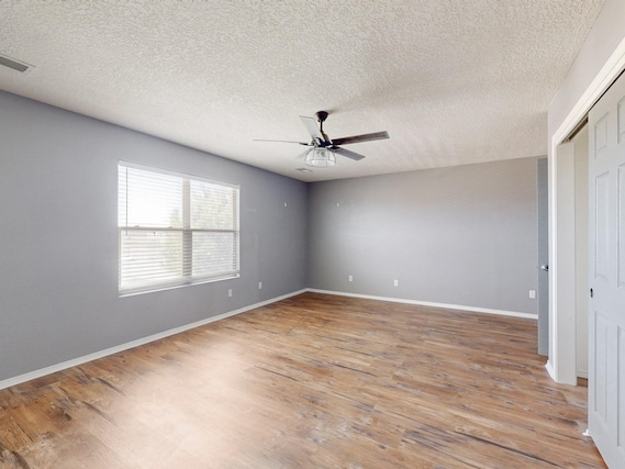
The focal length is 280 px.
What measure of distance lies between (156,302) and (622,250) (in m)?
4.19

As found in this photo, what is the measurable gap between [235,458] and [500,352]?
2.98m

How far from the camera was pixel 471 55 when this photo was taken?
1.97 meters

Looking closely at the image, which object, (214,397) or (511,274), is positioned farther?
(511,274)

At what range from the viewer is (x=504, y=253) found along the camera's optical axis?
474 cm

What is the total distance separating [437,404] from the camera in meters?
2.19

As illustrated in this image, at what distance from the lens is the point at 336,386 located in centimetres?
246

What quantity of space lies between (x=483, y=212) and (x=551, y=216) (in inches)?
97.1

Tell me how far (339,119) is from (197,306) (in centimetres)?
322

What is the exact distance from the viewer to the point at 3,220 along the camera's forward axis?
2.37 metres

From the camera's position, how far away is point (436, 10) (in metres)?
1.56

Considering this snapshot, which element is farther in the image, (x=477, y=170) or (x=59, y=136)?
(x=477, y=170)

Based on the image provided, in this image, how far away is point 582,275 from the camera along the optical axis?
2.50 m

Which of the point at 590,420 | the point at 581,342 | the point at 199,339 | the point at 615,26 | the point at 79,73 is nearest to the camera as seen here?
the point at 615,26

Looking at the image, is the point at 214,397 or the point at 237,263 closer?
the point at 214,397

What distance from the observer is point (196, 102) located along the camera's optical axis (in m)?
2.63

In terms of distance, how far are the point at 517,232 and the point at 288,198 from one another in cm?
420

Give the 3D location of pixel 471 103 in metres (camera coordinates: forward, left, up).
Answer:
(2.71, -1.52, 1.25)

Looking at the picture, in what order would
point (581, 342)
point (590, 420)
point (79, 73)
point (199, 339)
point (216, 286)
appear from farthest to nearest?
point (216, 286) → point (199, 339) → point (581, 342) → point (79, 73) → point (590, 420)

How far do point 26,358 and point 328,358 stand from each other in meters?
2.82

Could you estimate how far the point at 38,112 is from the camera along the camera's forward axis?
2583 mm

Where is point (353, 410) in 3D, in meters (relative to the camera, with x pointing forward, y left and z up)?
(2.11, -0.30, -1.32)

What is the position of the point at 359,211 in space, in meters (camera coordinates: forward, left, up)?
(6.04, -1.01, 0.50)
